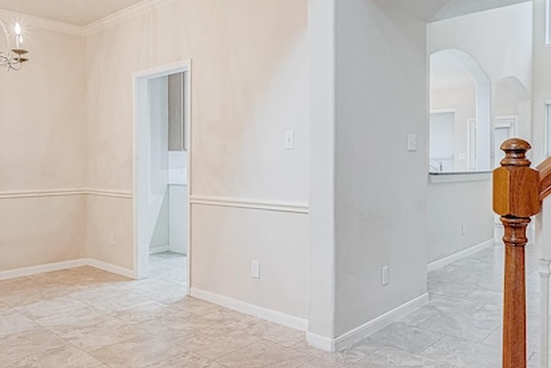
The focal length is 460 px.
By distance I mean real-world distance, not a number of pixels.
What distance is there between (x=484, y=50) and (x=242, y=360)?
5.17 meters

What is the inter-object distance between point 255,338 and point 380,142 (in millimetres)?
1579

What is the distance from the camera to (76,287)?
14.3 feet

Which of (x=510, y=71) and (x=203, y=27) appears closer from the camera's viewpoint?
(x=203, y=27)

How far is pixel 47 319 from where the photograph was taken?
344 cm

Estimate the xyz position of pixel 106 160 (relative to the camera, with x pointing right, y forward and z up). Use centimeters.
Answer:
(-187, 504, 26)

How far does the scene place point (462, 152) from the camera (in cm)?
910

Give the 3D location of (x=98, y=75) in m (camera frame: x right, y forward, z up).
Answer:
(-1.98, 5.10, 1.21)

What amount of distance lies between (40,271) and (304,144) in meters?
3.45

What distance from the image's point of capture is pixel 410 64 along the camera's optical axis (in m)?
3.45

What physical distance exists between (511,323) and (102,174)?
4.74 meters

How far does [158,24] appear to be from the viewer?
4.34 metres

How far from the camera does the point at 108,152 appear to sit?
500 centimetres

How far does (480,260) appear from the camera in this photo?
5299mm

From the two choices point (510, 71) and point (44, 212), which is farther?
point (510, 71)

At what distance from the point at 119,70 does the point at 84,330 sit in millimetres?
2763

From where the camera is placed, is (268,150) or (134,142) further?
(134,142)

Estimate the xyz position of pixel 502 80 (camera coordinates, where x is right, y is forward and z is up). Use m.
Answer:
(3.42, 6.84, 1.56)

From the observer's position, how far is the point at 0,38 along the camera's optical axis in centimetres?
462

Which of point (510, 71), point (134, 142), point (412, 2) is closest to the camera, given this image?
point (412, 2)

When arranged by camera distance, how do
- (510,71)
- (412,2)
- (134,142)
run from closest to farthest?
(412,2) < (134,142) < (510,71)

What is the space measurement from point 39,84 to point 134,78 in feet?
3.77

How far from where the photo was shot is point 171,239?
6088mm
